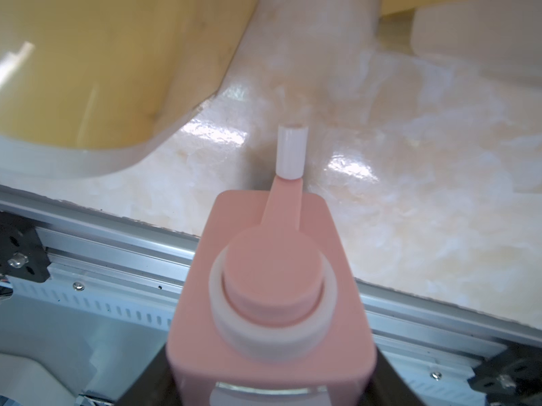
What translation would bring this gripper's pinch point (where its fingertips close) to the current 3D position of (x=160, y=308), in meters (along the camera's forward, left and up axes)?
(0.129, 0.108, -0.050)

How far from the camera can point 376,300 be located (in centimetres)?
18.5

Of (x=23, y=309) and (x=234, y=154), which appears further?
(x=23, y=309)

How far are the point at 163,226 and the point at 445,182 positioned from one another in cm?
18.1

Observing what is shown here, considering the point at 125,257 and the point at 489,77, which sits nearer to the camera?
the point at 489,77

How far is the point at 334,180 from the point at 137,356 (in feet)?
1.098

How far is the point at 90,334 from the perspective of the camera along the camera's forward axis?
0.277 m

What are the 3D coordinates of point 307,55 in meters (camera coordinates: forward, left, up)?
(0.099, -0.016, 0.061)

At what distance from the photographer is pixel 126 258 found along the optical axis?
0.629ft

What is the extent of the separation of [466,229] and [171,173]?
18.4 centimetres

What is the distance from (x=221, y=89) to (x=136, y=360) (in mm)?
351

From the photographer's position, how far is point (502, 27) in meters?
0.088

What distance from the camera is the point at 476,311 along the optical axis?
0.183 meters

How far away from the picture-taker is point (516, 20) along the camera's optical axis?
0.284 feet

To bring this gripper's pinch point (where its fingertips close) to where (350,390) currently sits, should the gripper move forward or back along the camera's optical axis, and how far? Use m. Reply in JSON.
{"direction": "back", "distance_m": 0.041}

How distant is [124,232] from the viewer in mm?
174

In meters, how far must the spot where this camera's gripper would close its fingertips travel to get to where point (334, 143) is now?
0.087

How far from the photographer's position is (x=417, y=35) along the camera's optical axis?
0.300ft

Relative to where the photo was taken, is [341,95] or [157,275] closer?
[341,95]

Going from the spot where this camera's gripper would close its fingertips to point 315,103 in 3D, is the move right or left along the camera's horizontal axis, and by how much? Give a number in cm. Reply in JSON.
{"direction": "right", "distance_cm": 2.3}

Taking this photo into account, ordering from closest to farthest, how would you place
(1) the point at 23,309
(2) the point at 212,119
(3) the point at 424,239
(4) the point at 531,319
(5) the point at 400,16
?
(5) the point at 400,16, (2) the point at 212,119, (3) the point at 424,239, (4) the point at 531,319, (1) the point at 23,309

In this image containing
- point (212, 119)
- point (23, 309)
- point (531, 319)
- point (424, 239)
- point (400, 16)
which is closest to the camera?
point (400, 16)

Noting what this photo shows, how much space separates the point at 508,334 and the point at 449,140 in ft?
0.595

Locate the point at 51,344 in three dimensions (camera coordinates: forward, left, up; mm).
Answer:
(307, 298, -179)

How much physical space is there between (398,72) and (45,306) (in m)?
0.376

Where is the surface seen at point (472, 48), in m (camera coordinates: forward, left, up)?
(0.093, -0.082, 0.059)

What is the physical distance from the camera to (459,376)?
236mm
